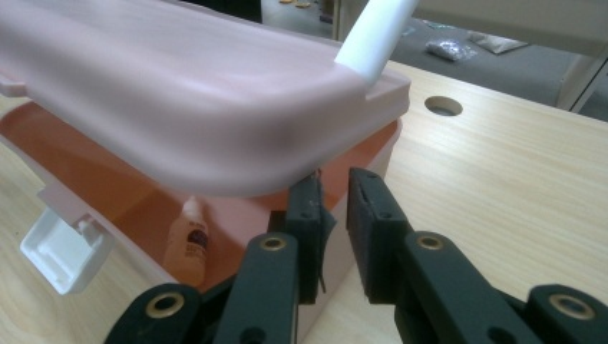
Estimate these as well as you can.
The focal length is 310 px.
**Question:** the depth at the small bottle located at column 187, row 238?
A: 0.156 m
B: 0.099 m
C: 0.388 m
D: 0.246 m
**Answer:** D

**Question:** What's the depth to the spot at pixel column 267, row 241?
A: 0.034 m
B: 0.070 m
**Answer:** B

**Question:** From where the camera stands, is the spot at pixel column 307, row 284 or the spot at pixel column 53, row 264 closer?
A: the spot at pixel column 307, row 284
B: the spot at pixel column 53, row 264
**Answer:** A

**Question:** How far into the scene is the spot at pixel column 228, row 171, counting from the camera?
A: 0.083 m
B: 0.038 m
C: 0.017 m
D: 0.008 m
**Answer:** A

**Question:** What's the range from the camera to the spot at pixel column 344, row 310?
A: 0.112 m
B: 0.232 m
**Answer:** B

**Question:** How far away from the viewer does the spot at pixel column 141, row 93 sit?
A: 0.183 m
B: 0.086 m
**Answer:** B

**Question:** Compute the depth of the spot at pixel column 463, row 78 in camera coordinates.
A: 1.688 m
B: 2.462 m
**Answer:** A

